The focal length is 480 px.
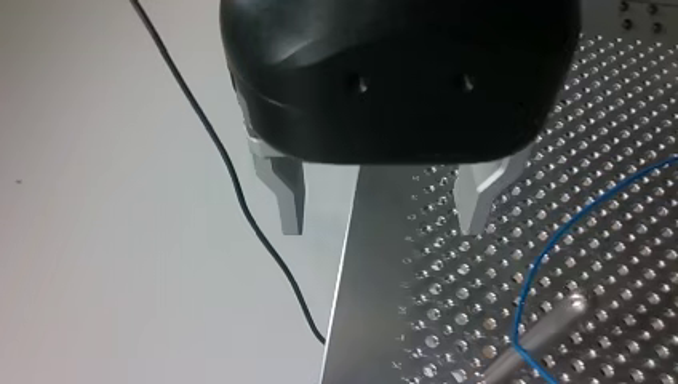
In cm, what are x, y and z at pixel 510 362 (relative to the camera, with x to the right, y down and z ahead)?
(9.9, 9.2, 28.9)

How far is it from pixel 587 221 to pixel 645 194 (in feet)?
0.193

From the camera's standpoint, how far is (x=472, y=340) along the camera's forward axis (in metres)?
0.348

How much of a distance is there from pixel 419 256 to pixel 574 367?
13.2cm

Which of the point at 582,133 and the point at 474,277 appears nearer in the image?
the point at 474,277

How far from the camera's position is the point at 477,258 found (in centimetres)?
38.2

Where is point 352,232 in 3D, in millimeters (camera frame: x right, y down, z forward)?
(6, 21, 392)

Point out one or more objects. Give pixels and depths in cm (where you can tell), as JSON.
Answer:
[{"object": "thin black cord", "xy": [240, 199]}, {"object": "metal post", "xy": [539, 336], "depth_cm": 23.7}]

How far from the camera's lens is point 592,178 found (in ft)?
1.376

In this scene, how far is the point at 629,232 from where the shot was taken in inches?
15.43

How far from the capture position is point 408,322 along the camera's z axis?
0.354 m

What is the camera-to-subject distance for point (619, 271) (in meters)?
0.379

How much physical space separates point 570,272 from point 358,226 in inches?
6.53

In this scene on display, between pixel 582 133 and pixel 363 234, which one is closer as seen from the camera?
pixel 363 234

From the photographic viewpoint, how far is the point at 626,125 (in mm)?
450

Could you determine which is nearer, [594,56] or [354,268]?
[354,268]

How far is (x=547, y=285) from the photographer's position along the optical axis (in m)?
0.375

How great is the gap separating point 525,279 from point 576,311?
0.175 metres
